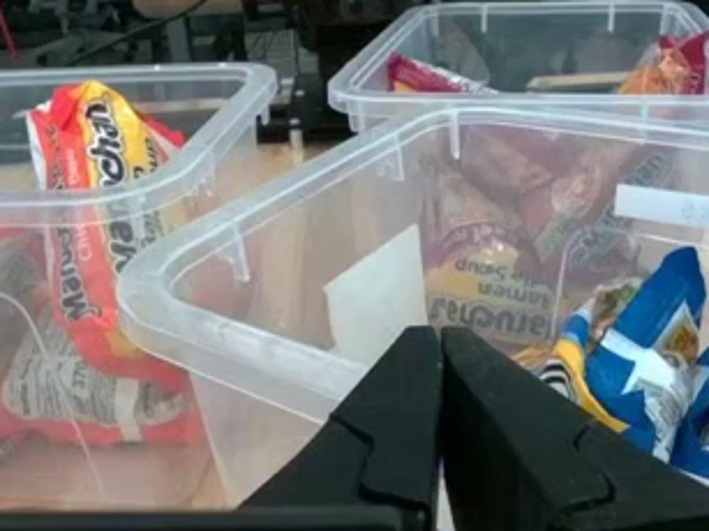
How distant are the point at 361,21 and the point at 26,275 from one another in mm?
359

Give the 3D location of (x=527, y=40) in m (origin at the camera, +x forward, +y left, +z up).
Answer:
(0.528, -0.125, 0.162)

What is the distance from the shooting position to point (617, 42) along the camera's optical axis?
20.00 inches

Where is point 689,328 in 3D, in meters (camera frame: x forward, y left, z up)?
(0.244, -0.110, -0.021)

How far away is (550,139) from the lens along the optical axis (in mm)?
298

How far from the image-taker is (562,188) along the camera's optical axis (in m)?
0.30

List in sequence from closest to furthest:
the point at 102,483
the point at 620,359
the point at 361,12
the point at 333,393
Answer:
the point at 333,393
the point at 620,359
the point at 102,483
the point at 361,12

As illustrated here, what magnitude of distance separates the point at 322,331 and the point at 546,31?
1.180 ft

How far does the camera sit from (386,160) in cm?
26.6

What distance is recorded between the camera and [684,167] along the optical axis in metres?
0.27

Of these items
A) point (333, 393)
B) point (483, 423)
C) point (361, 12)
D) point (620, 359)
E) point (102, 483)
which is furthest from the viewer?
point (361, 12)

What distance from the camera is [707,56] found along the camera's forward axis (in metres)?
0.34

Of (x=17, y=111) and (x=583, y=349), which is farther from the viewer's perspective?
(x=17, y=111)

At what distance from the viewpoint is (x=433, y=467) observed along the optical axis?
0.219 ft

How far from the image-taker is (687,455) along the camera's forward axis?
0.22m

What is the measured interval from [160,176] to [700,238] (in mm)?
196

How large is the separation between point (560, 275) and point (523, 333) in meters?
0.03

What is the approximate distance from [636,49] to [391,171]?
0.32 metres

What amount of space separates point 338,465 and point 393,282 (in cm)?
20.0

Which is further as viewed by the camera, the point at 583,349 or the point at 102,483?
the point at 102,483

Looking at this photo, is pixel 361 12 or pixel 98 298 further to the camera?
pixel 361 12

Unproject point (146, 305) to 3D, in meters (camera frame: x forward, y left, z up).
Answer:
(0.178, 0.049, -0.009)

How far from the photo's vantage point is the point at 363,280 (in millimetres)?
252
